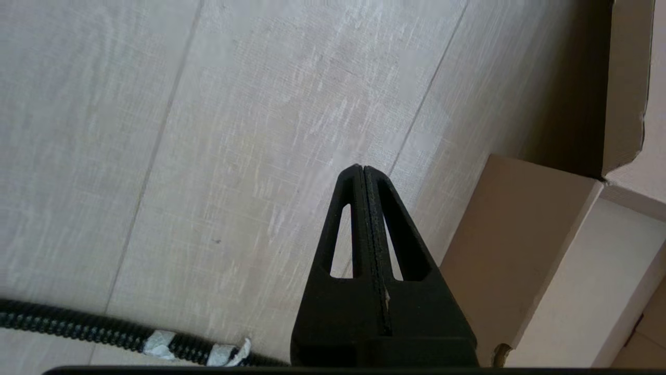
Which is closer: point column 563, row 313, point column 91, row 115? point column 91, row 115
Does point column 35, row 323 lie beyond 0.52m of the camera? Return a boolean. False
Say whether point column 486, row 108 sits closer to the lens than point column 578, row 342 does. Return a boolean. True
